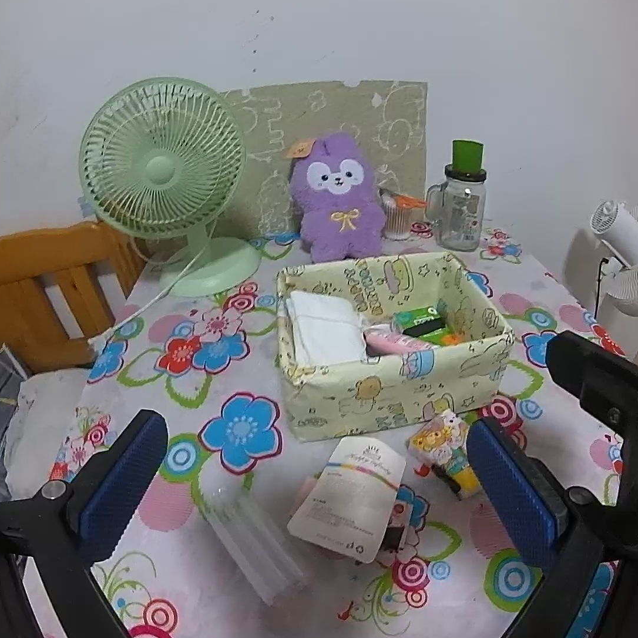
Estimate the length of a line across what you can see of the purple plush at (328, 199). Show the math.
Actual span ≈ 13.6 cm
Edges: (297, 206), (377, 189)
Span in pixels = √((377 − 297)² + (206 − 189)²) = 82 px
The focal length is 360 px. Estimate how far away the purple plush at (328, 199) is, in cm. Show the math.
Distance = focal length × actual span / span in pixels = 360 × 13.6 / 82 = 59.7 cm
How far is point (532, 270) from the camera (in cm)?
53.3
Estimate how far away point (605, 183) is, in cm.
66.5
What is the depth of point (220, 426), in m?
0.344
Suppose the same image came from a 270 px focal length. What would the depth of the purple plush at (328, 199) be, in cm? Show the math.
Distance = focal length × actual span / span in pixels = 270 × 13.6 / 82 = 44.8 cm
